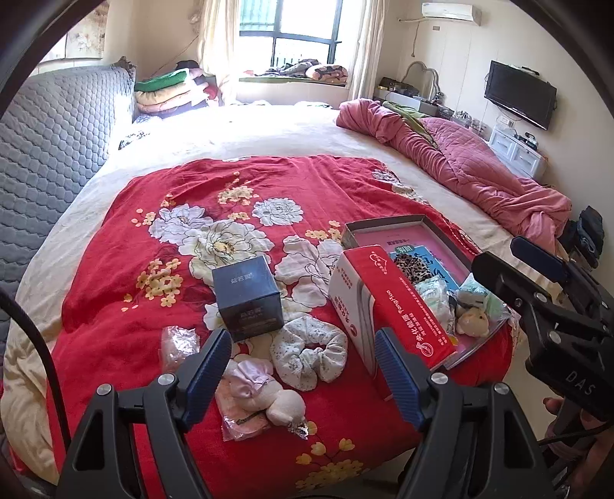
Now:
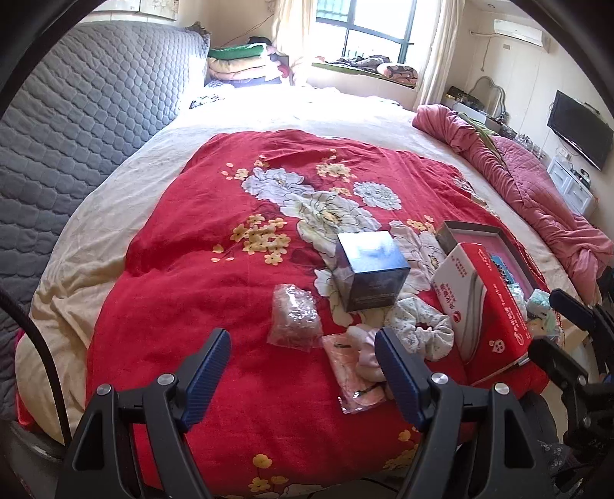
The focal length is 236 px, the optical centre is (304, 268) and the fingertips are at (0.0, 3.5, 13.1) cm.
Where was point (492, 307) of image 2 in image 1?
[384, 318]
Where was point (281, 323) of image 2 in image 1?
[164, 363]
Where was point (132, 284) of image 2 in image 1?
[67, 340]
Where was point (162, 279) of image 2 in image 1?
[86, 333]
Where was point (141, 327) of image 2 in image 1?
[76, 376]
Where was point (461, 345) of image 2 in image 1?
[364, 360]
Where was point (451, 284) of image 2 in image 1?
[342, 297]
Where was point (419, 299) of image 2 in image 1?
[310, 317]
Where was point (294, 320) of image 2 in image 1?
[173, 360]
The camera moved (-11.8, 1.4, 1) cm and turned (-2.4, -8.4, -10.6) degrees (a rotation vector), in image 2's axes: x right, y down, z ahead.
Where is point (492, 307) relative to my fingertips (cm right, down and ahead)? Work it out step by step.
Same point in image 1: (384, 318)
Lens distortion: too large to triangulate
Depth by eye ≈ 21.2 cm
Right of the camera ≈ 22.4 cm
Down from the camera ≈ 4.6 cm
Offset = (right, down, depth) − fingertips = (22.4, 4.6, 21.2) − (0.0, 3.5, 13.1) = (22.4, 1.1, 8.1) cm
If I closed now, would that point be between the fingertips? no
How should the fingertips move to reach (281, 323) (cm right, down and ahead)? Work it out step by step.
Same point in image 1: (164, 363)
Lens distortion: too large to triangulate
Depth by eye ≈ 23.4 cm
Right of the camera ≈ -2.4 cm
Down from the camera ≈ 5.6 cm
Offset = (right, down, depth) − fingertips = (-2.4, 5.6, 23.4) − (0.0, 3.5, 13.1) = (-2.4, 2.1, 10.3) cm
If I closed now, would that point be between the fingertips? no
